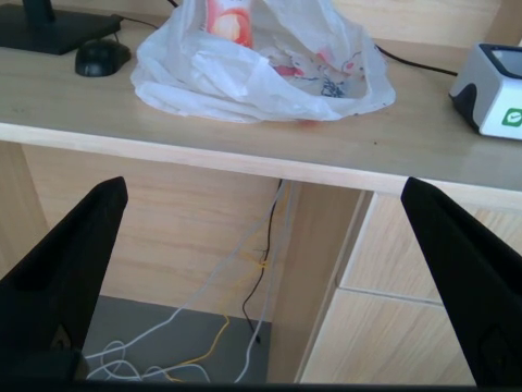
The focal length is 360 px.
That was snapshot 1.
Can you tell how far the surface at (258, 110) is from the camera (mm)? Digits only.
328
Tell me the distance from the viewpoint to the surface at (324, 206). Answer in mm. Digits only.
497
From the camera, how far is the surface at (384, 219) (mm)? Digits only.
334
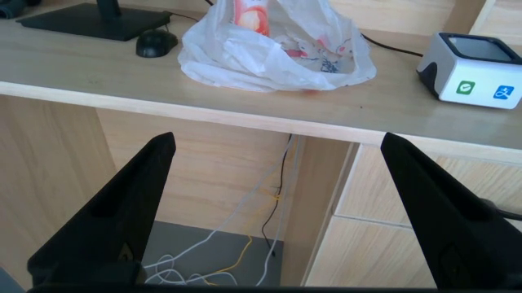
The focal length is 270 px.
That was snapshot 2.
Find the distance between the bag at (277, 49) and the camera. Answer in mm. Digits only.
271
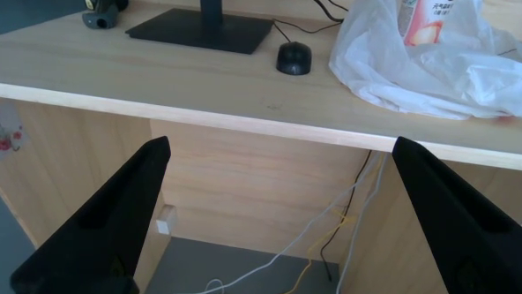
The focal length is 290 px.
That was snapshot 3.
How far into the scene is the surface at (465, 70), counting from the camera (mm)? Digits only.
272
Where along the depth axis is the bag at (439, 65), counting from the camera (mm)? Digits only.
292
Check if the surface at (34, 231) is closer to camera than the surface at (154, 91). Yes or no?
no
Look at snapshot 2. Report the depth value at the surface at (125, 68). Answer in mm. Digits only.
375
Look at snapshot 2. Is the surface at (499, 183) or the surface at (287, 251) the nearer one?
surface at (499, 183)
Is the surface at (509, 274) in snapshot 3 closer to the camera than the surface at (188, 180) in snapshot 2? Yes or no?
yes
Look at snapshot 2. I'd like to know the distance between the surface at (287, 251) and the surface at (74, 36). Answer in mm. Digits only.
788
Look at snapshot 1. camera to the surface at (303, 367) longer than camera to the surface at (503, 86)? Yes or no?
yes
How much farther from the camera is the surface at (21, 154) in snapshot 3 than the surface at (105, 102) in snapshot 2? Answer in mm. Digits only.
149
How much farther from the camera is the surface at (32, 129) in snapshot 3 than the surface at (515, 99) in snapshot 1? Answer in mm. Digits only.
133
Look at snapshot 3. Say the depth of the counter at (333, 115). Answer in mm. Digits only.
321
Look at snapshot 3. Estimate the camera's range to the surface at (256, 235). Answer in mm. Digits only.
1098
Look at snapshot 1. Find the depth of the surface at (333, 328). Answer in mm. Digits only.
424
